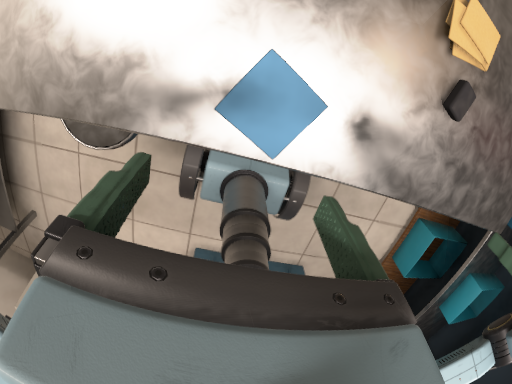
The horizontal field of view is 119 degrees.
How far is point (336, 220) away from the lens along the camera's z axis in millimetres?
135

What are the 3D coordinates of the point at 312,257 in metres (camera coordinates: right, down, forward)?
(0.414, 0.480, 1.730)

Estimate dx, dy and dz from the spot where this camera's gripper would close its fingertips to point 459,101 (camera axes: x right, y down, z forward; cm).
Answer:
(40.0, -17.1, 18.3)

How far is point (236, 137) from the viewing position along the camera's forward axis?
0.392 m

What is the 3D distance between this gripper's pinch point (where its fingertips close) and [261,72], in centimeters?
25.7

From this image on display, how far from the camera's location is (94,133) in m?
0.652

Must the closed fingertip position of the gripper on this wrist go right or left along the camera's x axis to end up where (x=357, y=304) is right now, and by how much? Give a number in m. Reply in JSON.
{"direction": "right", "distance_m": 0.042}

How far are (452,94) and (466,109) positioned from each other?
1.71 inches

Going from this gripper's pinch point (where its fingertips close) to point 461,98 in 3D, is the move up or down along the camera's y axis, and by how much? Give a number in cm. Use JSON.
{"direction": "up", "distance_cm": 17.7}

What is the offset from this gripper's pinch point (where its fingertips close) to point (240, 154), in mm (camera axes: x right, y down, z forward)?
(-14, -60, 255)

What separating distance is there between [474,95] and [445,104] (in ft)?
0.258

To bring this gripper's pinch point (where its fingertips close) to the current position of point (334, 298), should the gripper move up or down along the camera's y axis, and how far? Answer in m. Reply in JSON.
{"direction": "down", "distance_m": 0.033}

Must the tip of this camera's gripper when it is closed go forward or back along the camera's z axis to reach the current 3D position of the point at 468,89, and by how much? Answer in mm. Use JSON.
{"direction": "forward", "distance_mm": 169}

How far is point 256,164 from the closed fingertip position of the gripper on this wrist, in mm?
856

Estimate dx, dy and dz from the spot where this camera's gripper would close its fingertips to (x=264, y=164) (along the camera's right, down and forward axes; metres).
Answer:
(0.047, -0.112, 0.864)

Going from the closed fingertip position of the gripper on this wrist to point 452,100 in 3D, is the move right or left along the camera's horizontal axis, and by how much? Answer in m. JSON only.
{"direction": "right", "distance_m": 0.386}

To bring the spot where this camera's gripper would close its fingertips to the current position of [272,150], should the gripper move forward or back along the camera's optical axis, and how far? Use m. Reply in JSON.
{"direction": "forward", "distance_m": 0.250}

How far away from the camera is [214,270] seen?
0.203 feet

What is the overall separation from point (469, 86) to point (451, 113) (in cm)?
7.2

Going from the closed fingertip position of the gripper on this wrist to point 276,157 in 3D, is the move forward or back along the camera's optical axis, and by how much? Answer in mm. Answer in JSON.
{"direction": "forward", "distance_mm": 261}
